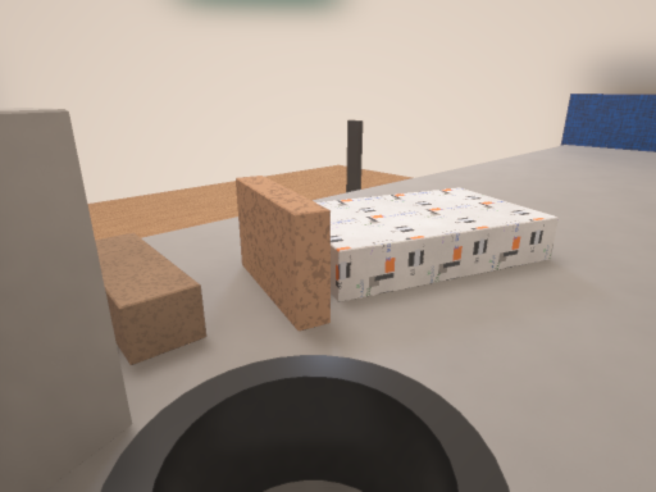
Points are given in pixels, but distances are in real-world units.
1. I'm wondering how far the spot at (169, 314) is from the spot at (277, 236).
8cm.
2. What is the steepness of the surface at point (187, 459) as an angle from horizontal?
90°.
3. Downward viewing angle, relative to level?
20°.
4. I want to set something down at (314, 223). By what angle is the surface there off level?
90°.
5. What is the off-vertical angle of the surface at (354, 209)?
90°.
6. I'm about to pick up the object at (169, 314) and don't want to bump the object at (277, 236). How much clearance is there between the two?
5cm.
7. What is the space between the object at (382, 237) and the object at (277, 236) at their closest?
2cm.
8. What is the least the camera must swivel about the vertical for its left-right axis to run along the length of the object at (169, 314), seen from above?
50°.
